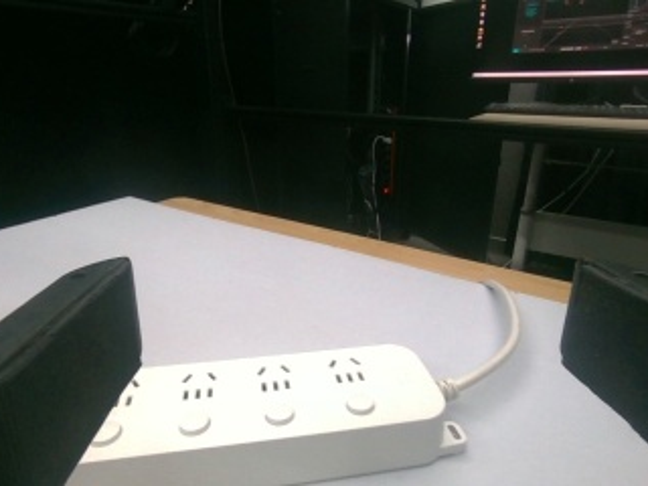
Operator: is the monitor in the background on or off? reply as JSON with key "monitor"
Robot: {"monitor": "on"}
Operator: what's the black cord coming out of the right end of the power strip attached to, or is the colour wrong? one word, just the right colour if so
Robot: White
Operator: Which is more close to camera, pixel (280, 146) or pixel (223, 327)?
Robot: Pixel (223, 327).
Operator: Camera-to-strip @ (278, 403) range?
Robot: 0.229 metres.
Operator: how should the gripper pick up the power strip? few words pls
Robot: Grip across its narrow width, clear of the cord
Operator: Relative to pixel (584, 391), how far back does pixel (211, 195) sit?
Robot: 1.193 metres.
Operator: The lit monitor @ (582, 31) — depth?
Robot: 1.427 metres.
